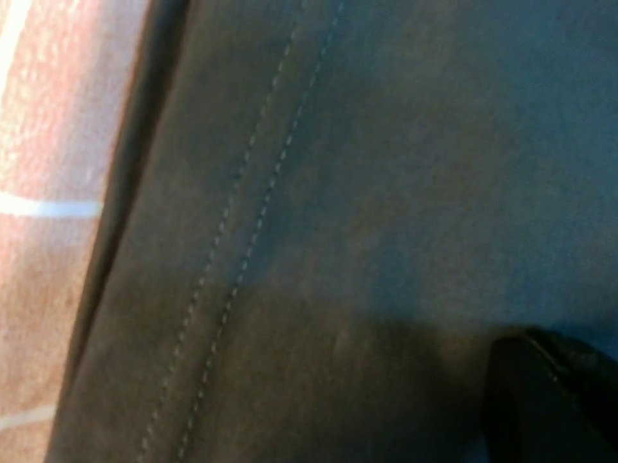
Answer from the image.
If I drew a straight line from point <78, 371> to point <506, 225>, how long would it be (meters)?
Close to 0.079m.

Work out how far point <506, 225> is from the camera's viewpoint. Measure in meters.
It's about 0.102m away.

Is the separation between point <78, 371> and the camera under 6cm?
No

